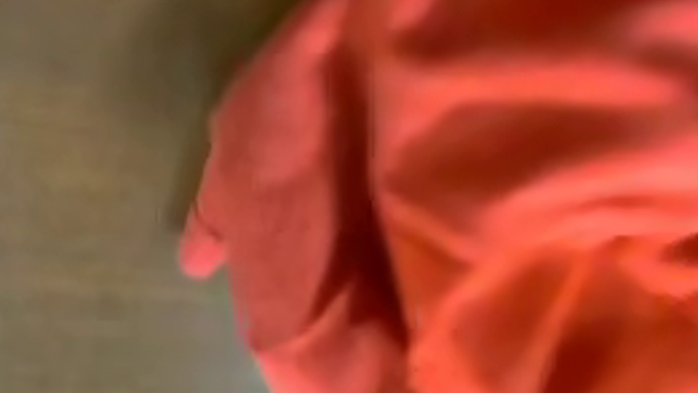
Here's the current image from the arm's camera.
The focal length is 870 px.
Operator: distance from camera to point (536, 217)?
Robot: 13.7 cm
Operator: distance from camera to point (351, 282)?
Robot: 15.8 cm
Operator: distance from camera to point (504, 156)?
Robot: 13.1 cm
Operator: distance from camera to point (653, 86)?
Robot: 13.0 cm
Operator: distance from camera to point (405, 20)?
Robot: 12.1 cm
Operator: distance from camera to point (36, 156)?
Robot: 15.2 cm
